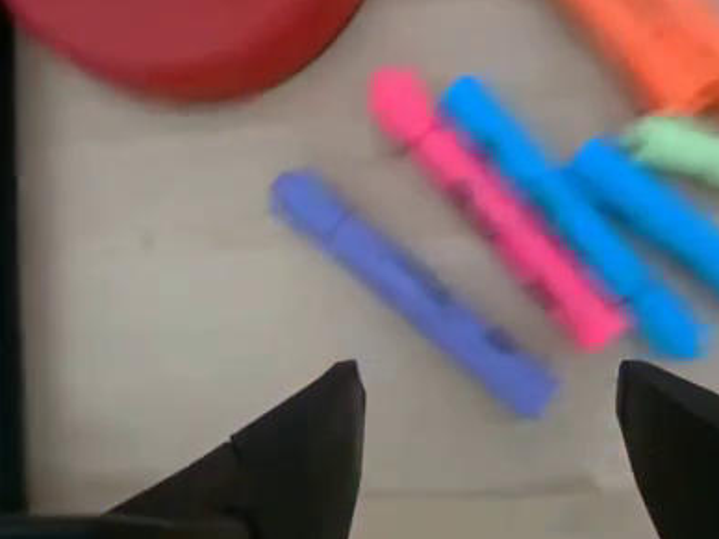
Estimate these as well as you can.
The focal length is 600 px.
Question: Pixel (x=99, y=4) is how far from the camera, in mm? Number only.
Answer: 228

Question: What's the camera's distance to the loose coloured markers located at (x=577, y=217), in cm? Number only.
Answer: 20.4

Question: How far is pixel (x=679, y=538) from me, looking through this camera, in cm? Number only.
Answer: 8.1

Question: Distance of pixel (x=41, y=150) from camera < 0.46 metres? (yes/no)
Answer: yes

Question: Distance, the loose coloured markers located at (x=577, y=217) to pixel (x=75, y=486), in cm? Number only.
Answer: 21.7

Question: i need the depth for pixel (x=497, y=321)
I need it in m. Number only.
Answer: 0.221

